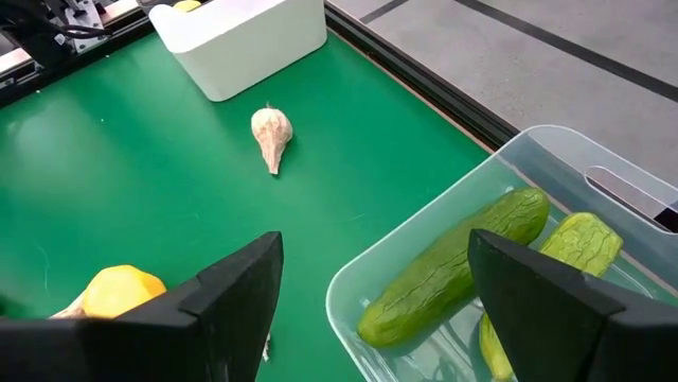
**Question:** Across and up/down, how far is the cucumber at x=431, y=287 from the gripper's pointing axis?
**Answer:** It's 5.0cm to the right and 8.1cm down in the gripper's frame.

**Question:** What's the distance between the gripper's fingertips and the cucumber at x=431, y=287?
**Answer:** I estimate 13.0cm.

